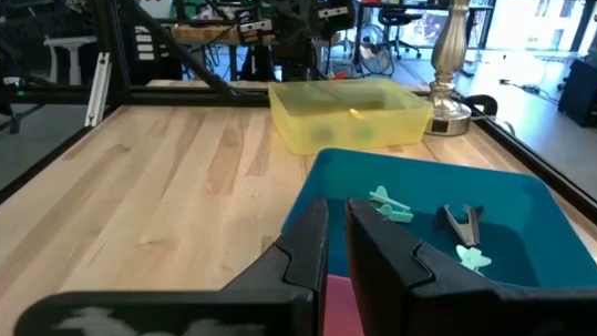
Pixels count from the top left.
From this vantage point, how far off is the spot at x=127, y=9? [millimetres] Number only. 678
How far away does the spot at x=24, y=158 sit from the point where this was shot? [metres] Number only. 2.319
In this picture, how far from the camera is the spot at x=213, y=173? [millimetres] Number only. 519
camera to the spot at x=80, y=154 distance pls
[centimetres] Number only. 55.8
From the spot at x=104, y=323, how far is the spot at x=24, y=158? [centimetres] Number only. 285.9
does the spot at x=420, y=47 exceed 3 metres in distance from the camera yep
